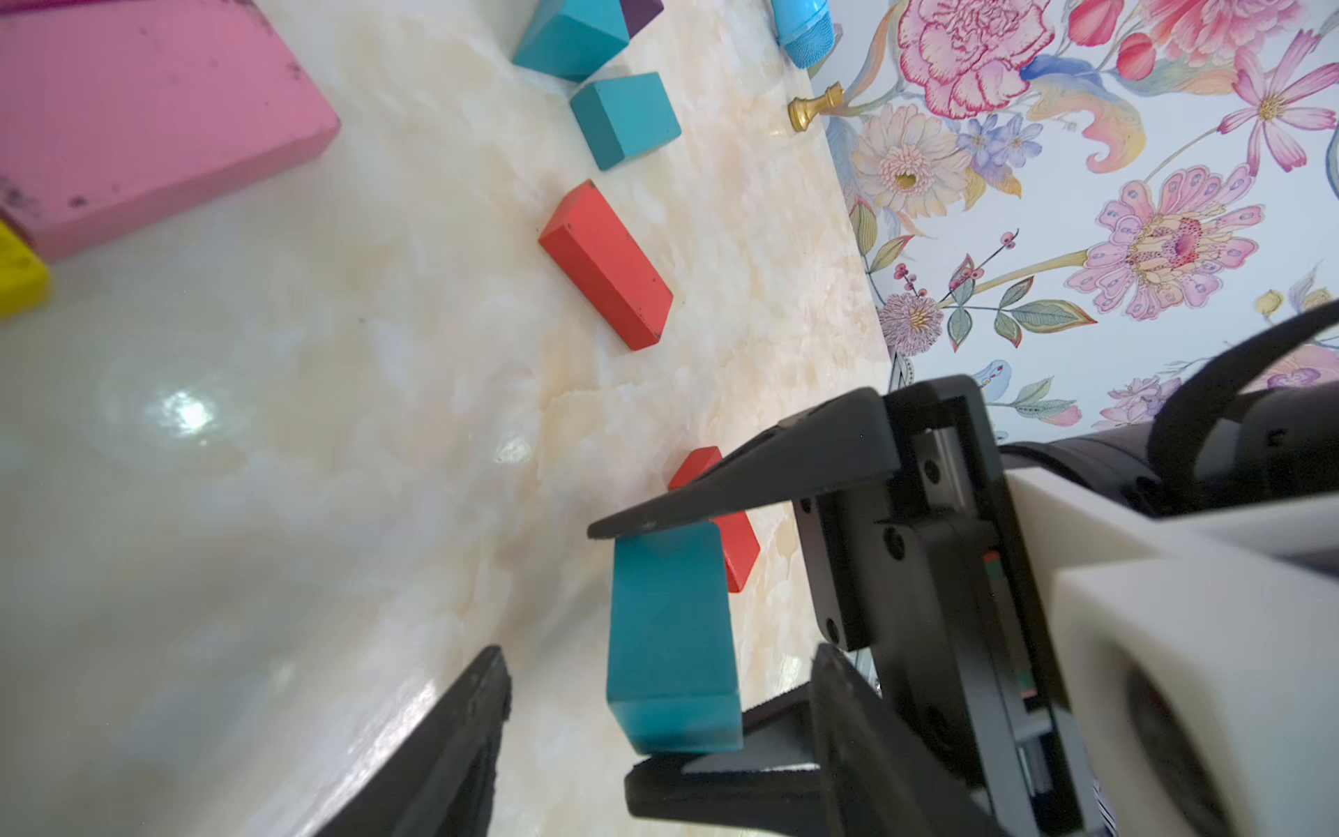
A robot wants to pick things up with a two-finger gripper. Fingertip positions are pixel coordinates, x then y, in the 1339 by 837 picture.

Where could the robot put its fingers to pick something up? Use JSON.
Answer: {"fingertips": [[598, 42], [651, 203]]}

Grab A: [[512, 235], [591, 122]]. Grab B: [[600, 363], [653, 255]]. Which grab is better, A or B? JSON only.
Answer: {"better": "B", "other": "slips"}

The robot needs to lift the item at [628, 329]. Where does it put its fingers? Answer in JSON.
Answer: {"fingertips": [[561, 333], [630, 215]]}

